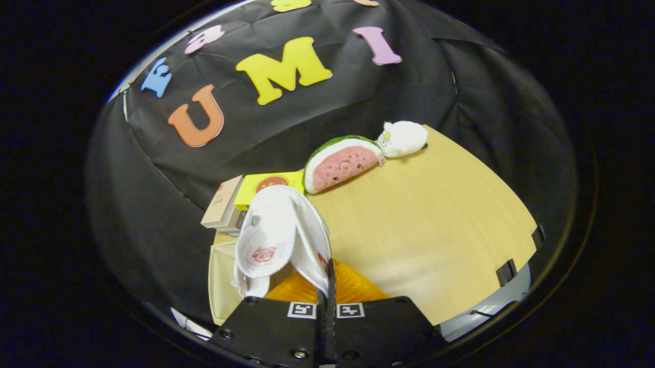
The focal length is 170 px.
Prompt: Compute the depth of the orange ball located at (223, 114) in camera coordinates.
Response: I can't spot any orange ball.

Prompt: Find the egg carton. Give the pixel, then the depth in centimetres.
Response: There isn't an egg carton in this view.

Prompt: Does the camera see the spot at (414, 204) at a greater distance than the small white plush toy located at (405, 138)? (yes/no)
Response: no

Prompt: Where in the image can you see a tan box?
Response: (222, 202)

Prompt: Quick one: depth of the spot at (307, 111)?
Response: 66.8 centimeters

